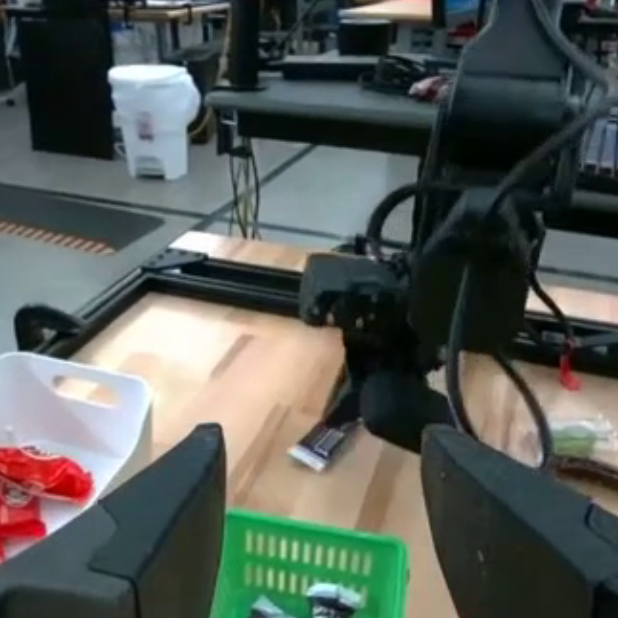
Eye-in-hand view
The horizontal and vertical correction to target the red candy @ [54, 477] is 161 millimetres to the left and 180 millimetres down.
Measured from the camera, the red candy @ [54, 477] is 431 millimetres away.
